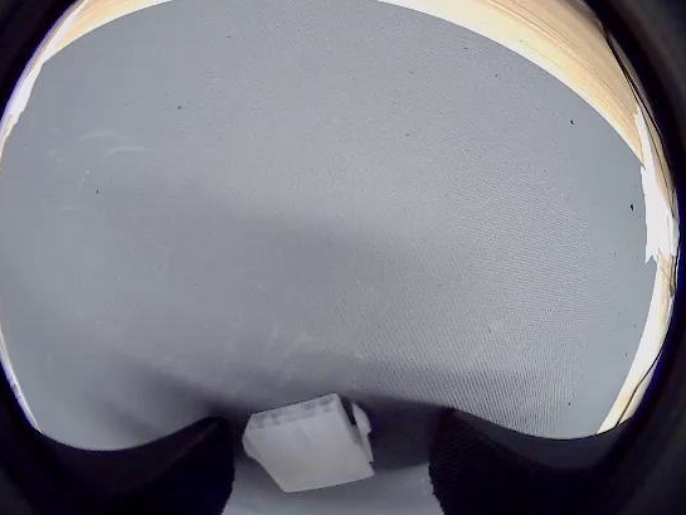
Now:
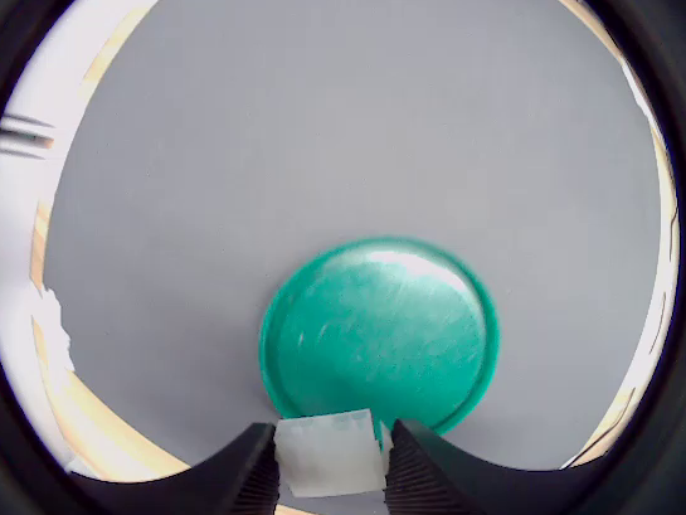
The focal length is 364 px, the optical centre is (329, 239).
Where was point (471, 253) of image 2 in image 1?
out of view
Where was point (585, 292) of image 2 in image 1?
out of view
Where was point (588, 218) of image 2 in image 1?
out of view
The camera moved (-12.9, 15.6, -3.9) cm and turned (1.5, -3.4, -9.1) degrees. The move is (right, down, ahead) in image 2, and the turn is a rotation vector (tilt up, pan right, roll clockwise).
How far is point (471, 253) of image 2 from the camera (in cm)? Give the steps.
In image 1: out of view, so can't triangulate
Depth ≈ 11.9 cm
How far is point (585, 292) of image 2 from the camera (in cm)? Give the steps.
In image 1: out of view, so can't triangulate
Depth ≈ 11.3 cm
